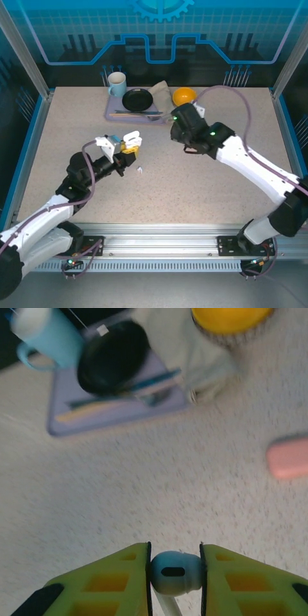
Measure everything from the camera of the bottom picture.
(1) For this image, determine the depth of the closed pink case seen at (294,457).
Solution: 10.8 in.
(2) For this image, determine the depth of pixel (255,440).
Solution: 12.6 in.
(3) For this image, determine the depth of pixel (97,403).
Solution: 17.8 in.
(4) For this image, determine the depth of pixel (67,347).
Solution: 18.6 in.
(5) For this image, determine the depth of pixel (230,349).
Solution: 14.5 in.
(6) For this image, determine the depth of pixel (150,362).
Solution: 16.8 in.
